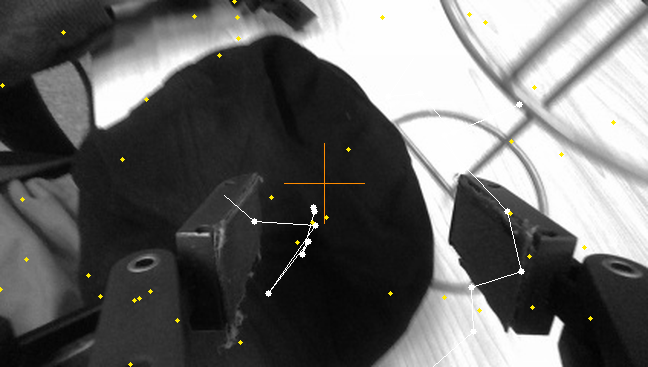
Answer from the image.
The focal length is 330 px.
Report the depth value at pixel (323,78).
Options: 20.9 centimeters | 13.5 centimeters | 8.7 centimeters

20.9 centimeters

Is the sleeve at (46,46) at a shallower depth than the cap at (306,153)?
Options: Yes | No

No

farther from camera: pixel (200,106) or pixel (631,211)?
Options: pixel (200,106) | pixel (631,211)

pixel (631,211)

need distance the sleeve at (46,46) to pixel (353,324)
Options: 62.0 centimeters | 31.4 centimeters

31.4 centimeters

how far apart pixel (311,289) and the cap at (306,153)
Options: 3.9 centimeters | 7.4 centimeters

7.4 centimeters

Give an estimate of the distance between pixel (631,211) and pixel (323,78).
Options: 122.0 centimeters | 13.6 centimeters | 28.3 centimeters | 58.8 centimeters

28.3 centimeters

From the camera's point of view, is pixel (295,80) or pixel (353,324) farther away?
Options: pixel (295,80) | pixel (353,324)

pixel (295,80)

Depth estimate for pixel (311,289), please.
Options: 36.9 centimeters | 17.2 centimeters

17.2 centimeters

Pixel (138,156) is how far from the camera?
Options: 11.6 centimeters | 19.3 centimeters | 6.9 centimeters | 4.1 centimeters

19.3 centimeters

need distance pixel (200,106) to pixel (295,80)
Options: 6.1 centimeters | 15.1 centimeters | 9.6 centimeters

6.1 centimeters

